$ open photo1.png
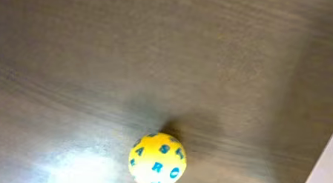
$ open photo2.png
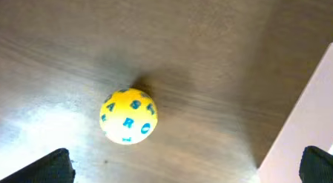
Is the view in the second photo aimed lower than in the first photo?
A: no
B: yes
B
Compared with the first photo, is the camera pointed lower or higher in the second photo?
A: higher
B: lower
B
